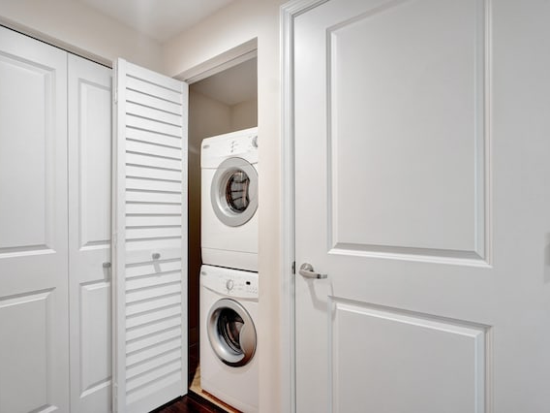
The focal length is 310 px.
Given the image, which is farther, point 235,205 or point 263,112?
point 235,205

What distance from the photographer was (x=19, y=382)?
1456 millimetres

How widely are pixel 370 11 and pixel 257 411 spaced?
196 centimetres

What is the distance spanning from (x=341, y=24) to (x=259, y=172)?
72 centimetres

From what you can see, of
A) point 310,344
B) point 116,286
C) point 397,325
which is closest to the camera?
point 397,325

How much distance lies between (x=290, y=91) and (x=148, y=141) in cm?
90

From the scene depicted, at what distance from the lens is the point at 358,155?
114 centimetres

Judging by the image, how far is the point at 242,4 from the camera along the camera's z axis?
1.57m

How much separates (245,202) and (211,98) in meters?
1.02

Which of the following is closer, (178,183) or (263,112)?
(263,112)

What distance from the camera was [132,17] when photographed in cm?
174

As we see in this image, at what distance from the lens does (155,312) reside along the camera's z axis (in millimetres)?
1806

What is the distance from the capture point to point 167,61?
2.00 m

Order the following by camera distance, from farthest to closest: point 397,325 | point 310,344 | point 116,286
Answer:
point 116,286, point 310,344, point 397,325

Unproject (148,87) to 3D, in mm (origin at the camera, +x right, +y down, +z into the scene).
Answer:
(-712, -672, 1764)

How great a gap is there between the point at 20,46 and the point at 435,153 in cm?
185

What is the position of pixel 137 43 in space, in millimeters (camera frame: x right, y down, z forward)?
(-827, -989, 1891)

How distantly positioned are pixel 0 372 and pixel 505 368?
1977 millimetres

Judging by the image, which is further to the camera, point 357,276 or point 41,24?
point 41,24

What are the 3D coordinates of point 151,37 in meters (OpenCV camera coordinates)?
(-0.77, -1.06, 1.95)

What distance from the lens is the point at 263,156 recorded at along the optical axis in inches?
58.8

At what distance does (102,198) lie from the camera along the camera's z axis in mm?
1741

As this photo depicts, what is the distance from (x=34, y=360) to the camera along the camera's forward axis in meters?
1.50
